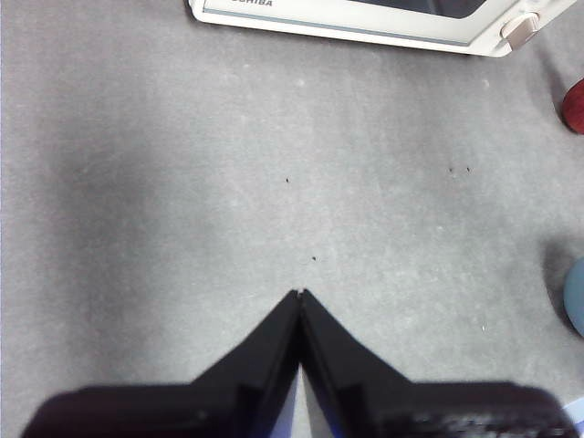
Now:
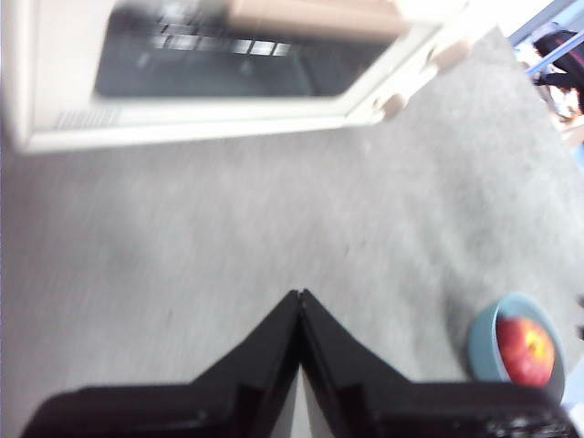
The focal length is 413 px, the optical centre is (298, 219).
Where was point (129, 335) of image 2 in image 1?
[254, 187]
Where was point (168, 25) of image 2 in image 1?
out of view
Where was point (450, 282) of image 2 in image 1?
[554, 224]
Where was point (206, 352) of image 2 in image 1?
[312, 219]
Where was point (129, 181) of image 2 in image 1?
[267, 69]
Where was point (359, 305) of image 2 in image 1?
[456, 221]
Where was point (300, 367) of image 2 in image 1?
on the gripper
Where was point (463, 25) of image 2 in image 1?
out of view
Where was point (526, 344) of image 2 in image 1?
out of view
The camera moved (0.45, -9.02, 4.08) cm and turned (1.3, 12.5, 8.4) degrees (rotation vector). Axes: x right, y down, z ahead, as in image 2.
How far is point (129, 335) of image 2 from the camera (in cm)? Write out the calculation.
In image 1: (254, 187)
Lens distortion: small
Without the rotation = (254, 187) rotated by (-1.3, -12.5, -8.4) degrees = (156, 209)
Parallax in y = 209 − 335 = -126 px
Pixels from centre = 209 − 219 = -10 px
Depth = (focal length × move down − pixels from centre × move ahead) / parallax = (413 × (-9.02) − (-10) × 4.08) / (-126) = (-3725.26 − (-40.8)) / (-126) = -3684.46 / (-126) = 29.2 cm
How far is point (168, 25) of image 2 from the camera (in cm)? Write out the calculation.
In image 1: out of view, so can't triangulate
Estimated depth ≈ 22.3 cm
